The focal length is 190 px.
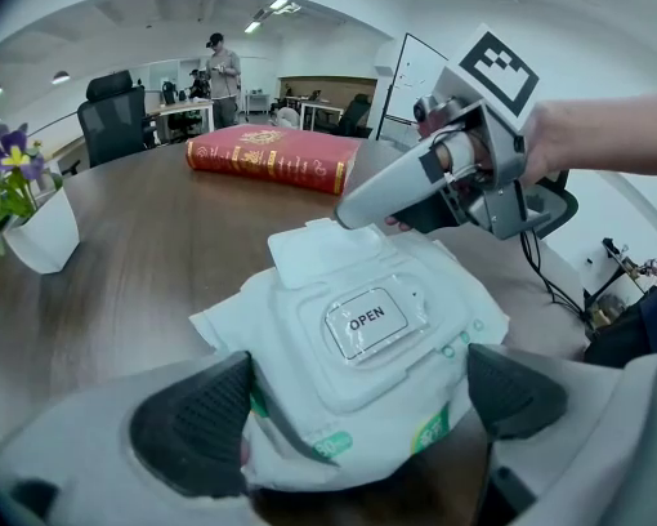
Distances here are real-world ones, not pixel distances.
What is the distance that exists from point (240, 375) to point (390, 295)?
96mm

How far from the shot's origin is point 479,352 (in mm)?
86

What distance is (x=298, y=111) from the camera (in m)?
3.383

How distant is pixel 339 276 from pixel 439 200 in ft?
0.429

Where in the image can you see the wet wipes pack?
[372,377]

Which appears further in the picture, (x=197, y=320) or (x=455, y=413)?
(x=197, y=320)

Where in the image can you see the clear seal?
(372,320)

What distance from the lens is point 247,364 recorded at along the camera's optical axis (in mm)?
105

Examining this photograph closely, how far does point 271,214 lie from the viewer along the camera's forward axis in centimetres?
22.2

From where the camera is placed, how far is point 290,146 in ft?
0.916

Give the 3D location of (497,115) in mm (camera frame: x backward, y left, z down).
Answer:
(-75, -101, -94)

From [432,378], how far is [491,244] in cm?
28.0

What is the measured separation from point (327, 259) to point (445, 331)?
86mm

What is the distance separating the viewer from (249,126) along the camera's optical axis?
361 mm

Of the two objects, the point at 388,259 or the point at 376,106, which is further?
the point at 376,106

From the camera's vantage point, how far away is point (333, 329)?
0.316 ft

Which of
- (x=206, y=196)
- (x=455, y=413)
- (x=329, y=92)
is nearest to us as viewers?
(x=455, y=413)

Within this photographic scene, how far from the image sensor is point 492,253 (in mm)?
227

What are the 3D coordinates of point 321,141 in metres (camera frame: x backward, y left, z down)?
(-0.318, 0.018, -0.217)
